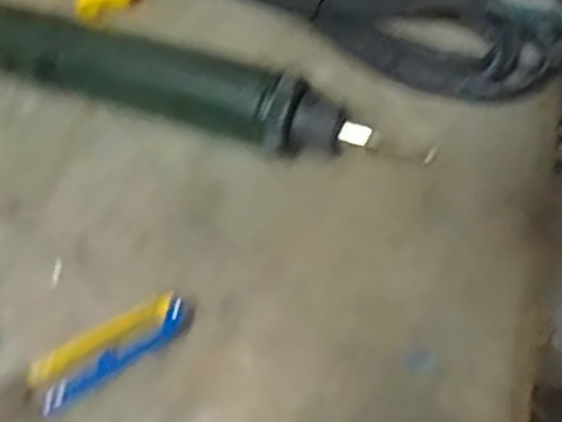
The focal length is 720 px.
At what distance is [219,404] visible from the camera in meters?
0.296

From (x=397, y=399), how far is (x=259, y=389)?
57mm

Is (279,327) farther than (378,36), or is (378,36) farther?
(378,36)

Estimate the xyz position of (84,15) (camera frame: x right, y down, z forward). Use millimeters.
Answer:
(-112, -112, 418)

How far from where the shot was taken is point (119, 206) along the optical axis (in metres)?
0.349

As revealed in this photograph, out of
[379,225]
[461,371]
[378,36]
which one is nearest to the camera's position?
[461,371]

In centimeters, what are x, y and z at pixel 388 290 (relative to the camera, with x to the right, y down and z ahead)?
(4.9, 3.6, 32.3)

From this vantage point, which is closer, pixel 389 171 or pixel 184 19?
pixel 389 171

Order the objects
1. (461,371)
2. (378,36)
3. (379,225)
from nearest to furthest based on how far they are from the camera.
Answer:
(461,371), (379,225), (378,36)

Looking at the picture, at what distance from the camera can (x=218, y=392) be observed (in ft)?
0.978

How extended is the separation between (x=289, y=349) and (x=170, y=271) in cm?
6.6

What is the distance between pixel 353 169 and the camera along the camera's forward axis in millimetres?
348

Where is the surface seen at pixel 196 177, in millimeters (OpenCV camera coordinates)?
(-41, -16, 351)

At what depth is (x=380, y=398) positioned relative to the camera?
0.296 meters

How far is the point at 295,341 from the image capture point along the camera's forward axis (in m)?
0.309

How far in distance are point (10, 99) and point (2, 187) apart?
0.052 metres

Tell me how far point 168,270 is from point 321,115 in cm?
10.2

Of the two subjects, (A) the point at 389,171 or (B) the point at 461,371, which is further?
(A) the point at 389,171

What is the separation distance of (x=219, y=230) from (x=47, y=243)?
80 mm

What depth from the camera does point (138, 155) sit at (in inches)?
14.13

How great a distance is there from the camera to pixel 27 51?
356mm

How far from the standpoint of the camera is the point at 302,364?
0.304 metres
